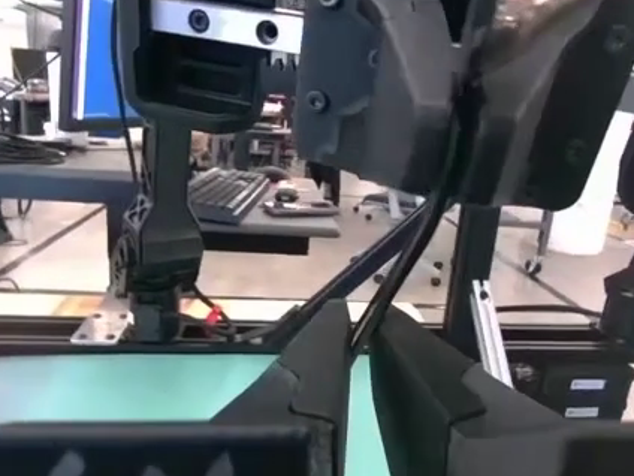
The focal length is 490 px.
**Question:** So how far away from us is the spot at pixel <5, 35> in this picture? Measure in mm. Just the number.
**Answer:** 4538

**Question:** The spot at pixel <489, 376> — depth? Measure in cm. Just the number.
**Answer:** 7.1

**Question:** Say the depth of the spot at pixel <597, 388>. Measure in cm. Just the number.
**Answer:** 59.9

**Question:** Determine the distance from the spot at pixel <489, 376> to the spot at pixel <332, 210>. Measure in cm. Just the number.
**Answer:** 95.1

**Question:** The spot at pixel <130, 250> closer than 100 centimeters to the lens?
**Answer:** yes

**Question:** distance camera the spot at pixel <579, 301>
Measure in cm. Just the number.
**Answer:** 303.3

